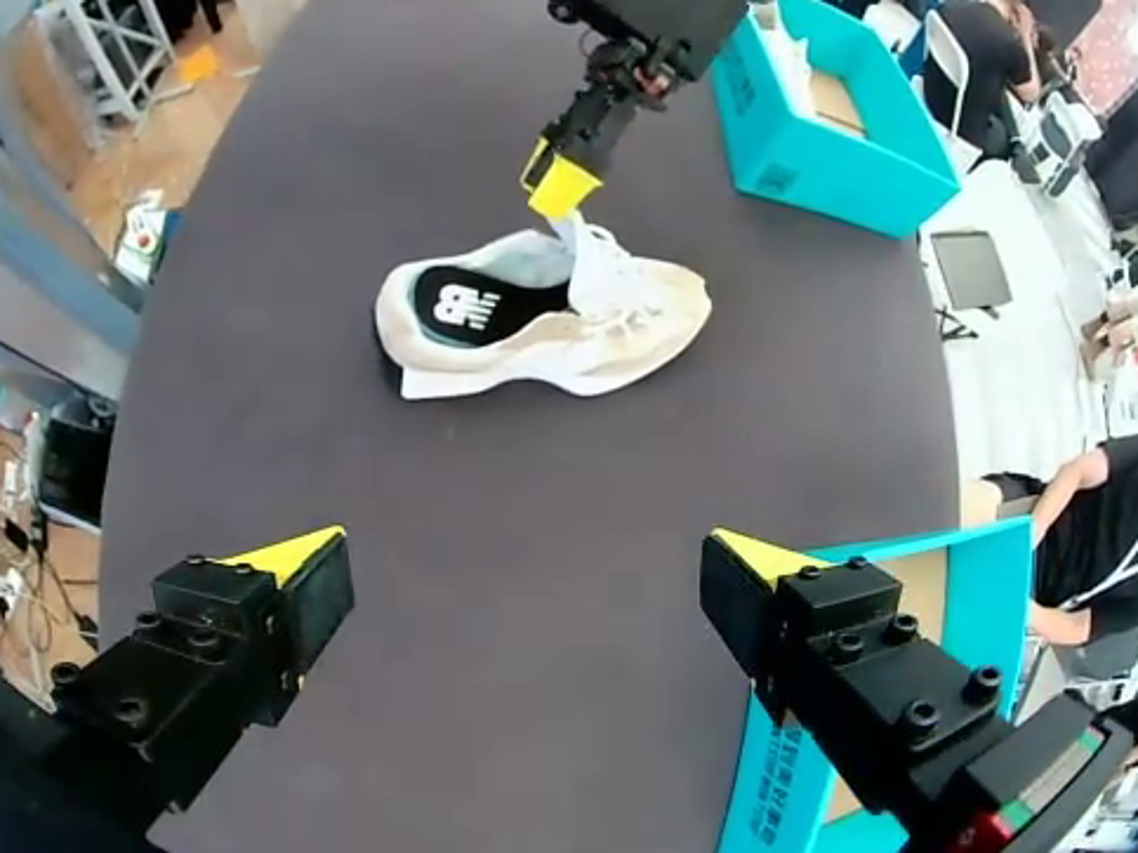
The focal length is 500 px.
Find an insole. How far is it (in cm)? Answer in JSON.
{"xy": [472, 309], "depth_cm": 36.5}
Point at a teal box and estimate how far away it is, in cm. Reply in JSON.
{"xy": [884, 180], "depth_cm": 45.7}
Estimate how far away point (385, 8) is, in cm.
60.1
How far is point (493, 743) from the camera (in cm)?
32.7
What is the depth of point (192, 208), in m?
0.457
